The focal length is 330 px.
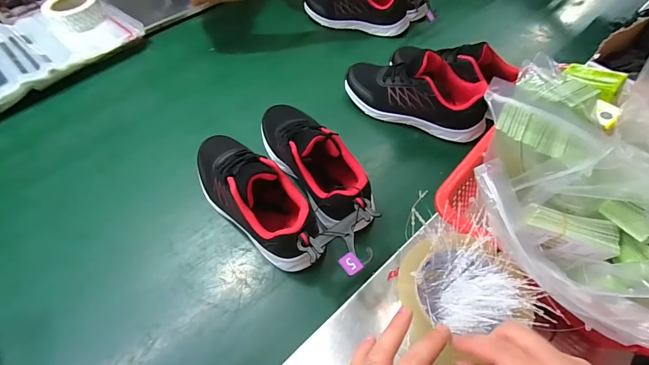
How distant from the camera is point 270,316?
0.413 meters

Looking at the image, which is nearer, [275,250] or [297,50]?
[275,250]

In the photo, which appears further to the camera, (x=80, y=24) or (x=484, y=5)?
(x=484, y=5)

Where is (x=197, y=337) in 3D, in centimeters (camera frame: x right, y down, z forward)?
(-15.3, 18.7, 39.5)

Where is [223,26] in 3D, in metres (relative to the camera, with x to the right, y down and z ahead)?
(-0.243, -0.374, 0.787)

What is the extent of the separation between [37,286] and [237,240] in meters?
0.267

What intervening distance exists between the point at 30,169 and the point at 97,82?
22.4 centimetres

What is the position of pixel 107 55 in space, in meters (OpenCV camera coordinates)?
(-0.475, -0.278, 0.717)

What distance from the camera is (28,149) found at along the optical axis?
60.5cm

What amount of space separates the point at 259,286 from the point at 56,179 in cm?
36.4

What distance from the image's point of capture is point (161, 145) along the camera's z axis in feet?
1.998

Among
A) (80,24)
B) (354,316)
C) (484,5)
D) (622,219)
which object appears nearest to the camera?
(622,219)

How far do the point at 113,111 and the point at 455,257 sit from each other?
0.668 m

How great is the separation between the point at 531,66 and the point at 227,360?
491 mm

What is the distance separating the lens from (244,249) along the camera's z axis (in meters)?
0.455

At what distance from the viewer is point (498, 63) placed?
21.64 inches

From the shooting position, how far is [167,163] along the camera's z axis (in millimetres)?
588

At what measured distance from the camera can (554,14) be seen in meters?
0.827

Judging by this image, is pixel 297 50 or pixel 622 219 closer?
pixel 622 219

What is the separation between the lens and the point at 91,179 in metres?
0.524

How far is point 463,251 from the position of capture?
0.939 ft

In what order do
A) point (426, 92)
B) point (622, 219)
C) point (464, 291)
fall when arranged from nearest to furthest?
1. point (464, 291)
2. point (622, 219)
3. point (426, 92)

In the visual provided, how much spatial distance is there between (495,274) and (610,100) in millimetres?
288
